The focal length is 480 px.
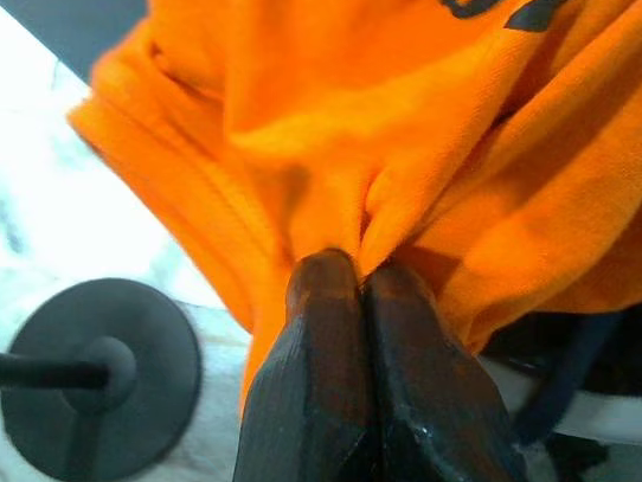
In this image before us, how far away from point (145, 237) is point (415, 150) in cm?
75.1

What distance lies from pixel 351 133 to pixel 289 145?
0.54 inches

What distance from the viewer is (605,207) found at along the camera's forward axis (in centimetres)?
8.4

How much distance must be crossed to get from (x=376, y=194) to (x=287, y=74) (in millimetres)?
31

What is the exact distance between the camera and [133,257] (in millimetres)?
764

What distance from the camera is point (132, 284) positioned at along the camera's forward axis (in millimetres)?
727

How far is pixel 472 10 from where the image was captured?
80 millimetres

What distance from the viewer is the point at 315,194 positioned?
10.0 centimetres

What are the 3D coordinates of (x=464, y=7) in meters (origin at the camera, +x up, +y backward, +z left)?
(0.039, -0.081, -0.024)

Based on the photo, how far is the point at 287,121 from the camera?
0.101 m

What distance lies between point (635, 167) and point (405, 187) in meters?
0.038

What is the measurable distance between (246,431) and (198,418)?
67.7cm

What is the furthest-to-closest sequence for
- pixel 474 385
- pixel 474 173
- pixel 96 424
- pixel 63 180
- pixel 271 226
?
pixel 63 180 > pixel 96 424 > pixel 271 226 > pixel 474 173 > pixel 474 385

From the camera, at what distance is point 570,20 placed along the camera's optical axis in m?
0.072

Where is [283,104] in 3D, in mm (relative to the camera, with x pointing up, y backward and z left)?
(28, -100, 8)

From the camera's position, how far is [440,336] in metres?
0.068

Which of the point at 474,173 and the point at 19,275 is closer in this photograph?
the point at 474,173

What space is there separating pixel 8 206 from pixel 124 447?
0.446 meters

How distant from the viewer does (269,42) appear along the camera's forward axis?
0.095m

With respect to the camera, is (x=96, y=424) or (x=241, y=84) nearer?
(x=241, y=84)

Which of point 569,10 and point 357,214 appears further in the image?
point 357,214

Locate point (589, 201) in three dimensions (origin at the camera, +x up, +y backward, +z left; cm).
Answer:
(0.7, -8.4, -4.7)

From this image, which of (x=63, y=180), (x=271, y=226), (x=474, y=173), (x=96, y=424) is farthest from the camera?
(x=63, y=180)
